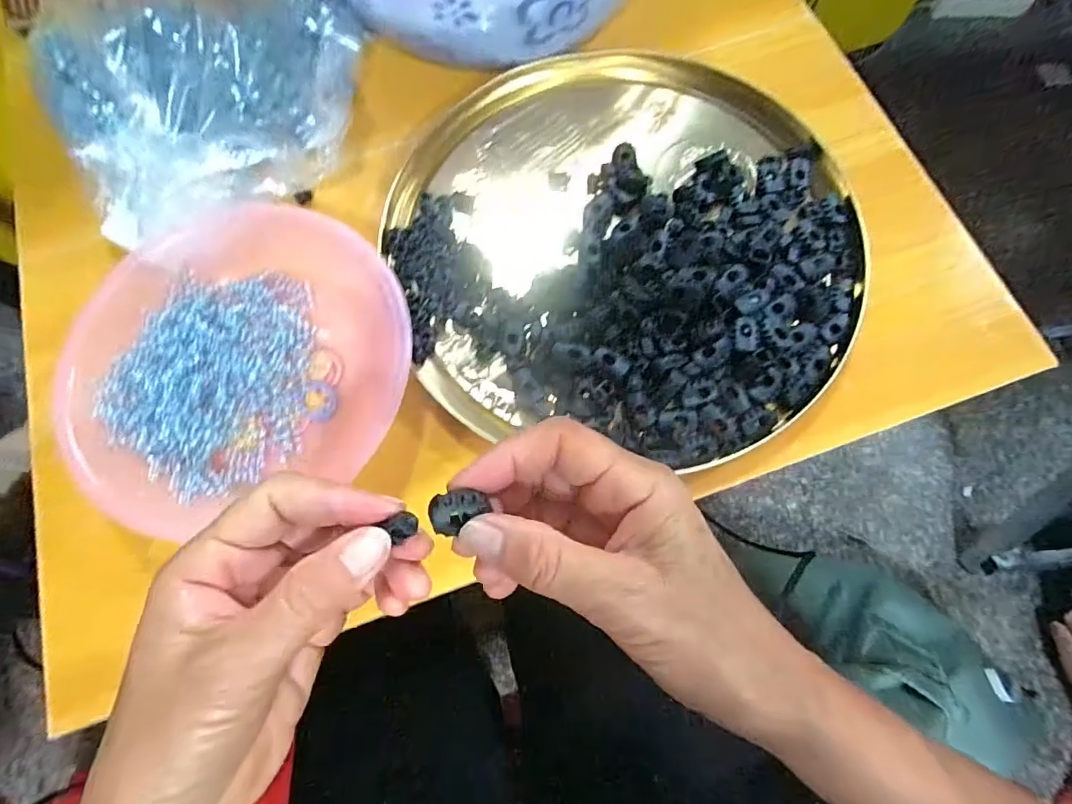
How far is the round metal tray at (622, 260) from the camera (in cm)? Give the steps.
Edges: (380, 248), (865, 248)
True span ≈ 30.5 cm
Apparent span = 865 - 380 = 485 px
Focal length ≈ 490 px
Depth = focal length * true span / apparent span = 490 * 30.5 / 485 = 30.8 cm
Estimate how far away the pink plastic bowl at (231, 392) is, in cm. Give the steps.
Edges: (55, 372), (410, 372)
True span ≈ 21.0 cm
Apparent span = 410 - 55 = 355 px
Depth = focal length * true span / apparent span = 490 * 21.0 / 355 = 29.0 cm
